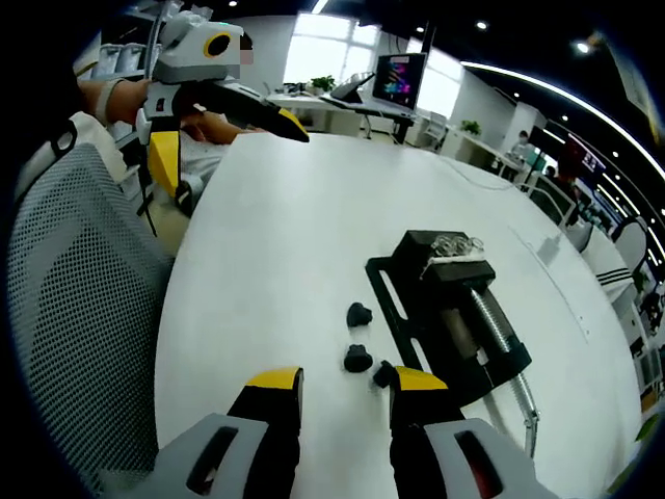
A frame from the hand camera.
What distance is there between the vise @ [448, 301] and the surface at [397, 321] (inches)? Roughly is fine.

around 2 inches

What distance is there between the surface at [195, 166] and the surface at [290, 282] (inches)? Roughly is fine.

around 30 inches

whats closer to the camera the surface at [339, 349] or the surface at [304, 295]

the surface at [339, 349]

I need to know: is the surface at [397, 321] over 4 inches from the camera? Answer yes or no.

yes

